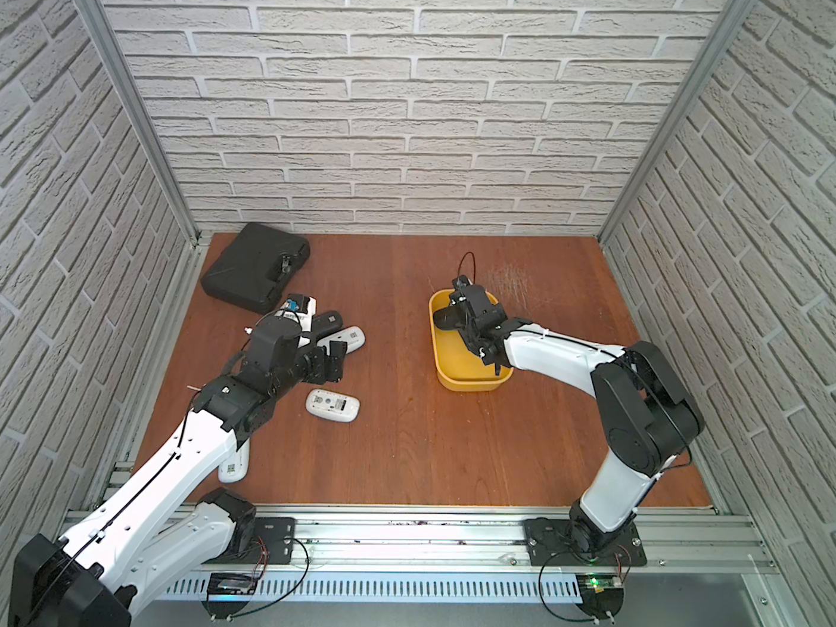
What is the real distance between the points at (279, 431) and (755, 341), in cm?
90.3
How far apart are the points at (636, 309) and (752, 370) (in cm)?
36.9
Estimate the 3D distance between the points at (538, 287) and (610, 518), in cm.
60.4
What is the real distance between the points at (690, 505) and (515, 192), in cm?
77.4
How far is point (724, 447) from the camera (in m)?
0.839
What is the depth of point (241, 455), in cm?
82.7
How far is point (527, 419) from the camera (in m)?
0.902
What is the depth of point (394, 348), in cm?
100.3
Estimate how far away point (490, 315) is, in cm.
75.9
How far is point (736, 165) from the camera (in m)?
0.809
